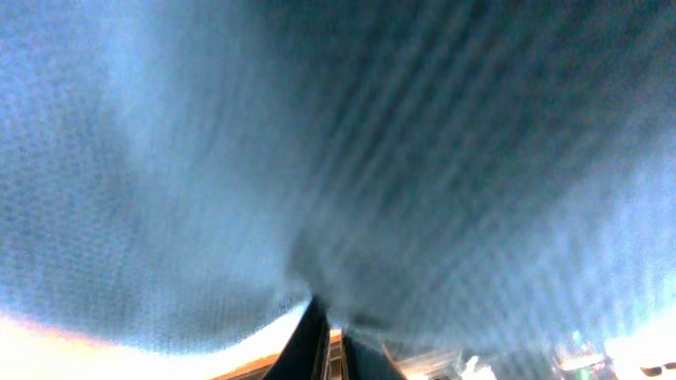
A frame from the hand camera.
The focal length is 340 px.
Question: Is the surface at (341, 311) farther from the camera than the surface at (314, 354)?
Answer: yes

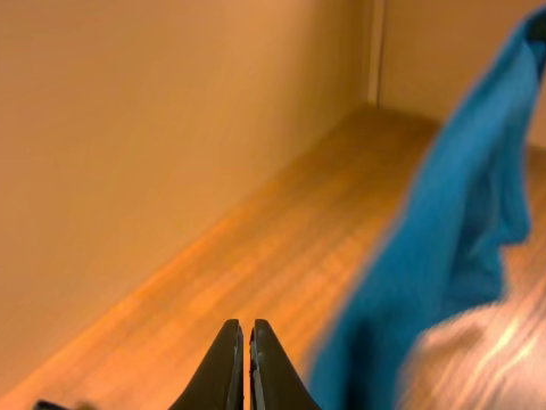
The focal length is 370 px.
Question: Is the surface at (247, 59) farther from the camera than the surface at (0, 186)?
Answer: yes

